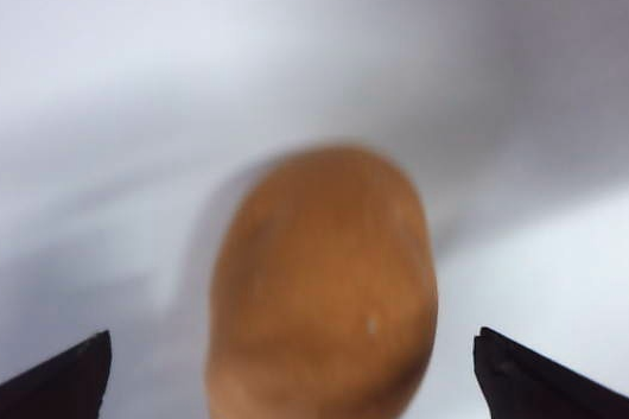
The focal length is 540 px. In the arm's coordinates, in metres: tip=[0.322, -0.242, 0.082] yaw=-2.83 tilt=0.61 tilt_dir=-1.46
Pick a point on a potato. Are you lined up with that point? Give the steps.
Potato: at (322, 304)
Going straight down, the gripper lands at: (292, 349)
Offset right in the image ≈ 0.008 m
Offset up in the image ≈ 0.011 m
Image right, in the arm's axes = (cos(yaw), sin(yaw)) = (cos(-2.83), sin(-2.83)) = (-0.952, -0.307)
Image up, in the arm's axes = (-sin(yaw), cos(yaw)) = (0.307, -0.952)
Move = offset right · image right + offset up · image up = 0.008 · (-0.952, -0.307) + 0.011 · (0.307, -0.952) = (-0.004, -0.013) m
New position = tip + move = (0.322, -0.242) + (-0.004, -0.013) = (0.318, -0.255) m
Distance to move = √((-0.004)² + (-0.013)²) = 0.014 m
Lined up (within 0.02 m)? 0.014 < 0.02, so yes
